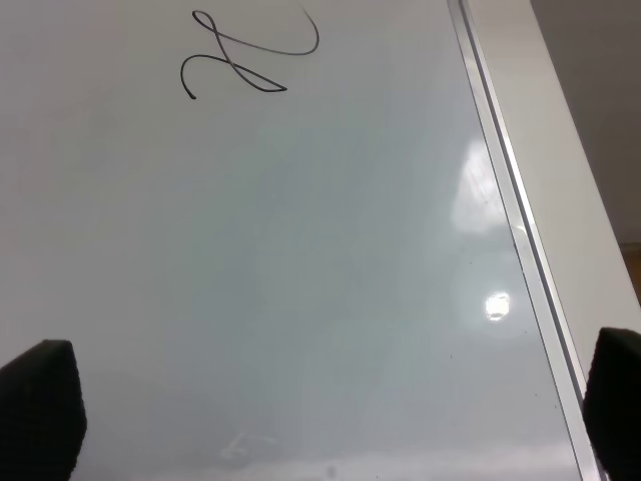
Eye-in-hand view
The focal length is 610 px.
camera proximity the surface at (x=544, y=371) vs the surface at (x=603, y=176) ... surface at (x=544, y=371)
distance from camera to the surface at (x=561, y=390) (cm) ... 40.1
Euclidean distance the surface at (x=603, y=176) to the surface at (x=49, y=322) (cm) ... 107.0
